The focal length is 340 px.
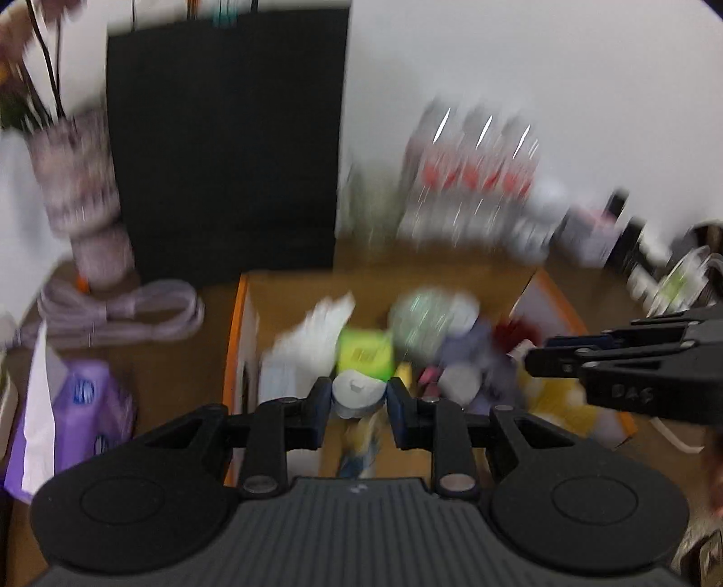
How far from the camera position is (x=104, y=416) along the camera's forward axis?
205 mm

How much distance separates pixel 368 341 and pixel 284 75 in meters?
0.268

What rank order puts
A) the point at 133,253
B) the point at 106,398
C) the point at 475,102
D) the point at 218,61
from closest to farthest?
the point at 106,398 < the point at 218,61 < the point at 133,253 < the point at 475,102

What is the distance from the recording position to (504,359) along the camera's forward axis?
1.119 ft

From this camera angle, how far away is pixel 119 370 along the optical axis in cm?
29.1

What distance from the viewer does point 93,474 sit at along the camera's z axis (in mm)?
49

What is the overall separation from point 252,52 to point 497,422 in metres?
0.342

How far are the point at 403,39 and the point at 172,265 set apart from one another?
1.330 feet

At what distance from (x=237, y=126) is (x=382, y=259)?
0.875 feet

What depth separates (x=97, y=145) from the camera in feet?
0.892

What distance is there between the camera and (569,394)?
250 mm

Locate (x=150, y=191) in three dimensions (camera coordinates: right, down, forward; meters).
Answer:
(-0.232, -0.123, 0.305)

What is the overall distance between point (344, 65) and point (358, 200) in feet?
0.695

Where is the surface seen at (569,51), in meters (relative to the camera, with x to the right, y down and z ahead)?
(0.317, -0.383, 0.330)

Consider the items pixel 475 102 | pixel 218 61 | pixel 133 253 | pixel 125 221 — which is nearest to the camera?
pixel 218 61

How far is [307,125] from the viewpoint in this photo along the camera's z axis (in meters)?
0.300

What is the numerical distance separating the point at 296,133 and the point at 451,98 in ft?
0.775

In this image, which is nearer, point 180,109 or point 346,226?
point 180,109

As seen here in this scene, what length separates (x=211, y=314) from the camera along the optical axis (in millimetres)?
365

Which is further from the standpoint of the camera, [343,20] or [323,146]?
[323,146]

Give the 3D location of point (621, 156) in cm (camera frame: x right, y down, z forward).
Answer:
(50.7, -28.5, 46.4)

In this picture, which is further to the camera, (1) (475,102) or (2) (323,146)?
(1) (475,102)

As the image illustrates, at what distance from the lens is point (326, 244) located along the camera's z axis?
40.2cm
